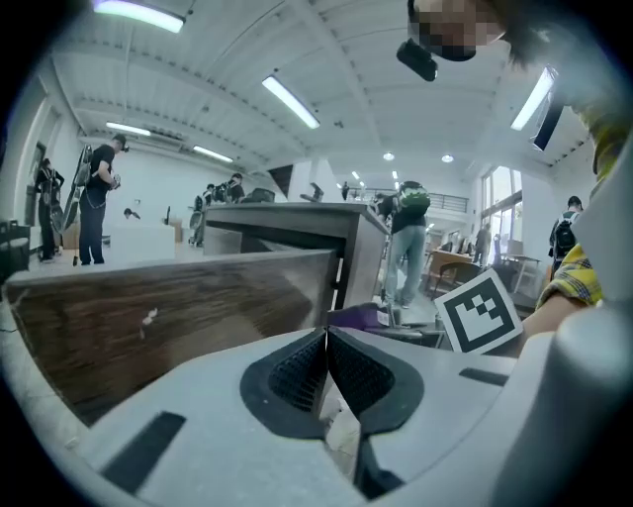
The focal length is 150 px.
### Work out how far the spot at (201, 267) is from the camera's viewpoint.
7.3 cm

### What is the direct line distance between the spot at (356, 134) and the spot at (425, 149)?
144.2 cm

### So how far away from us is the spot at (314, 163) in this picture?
342.5 cm

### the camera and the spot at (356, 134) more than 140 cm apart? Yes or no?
yes

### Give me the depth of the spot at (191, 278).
6.8 cm

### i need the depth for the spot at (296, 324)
18.7 cm

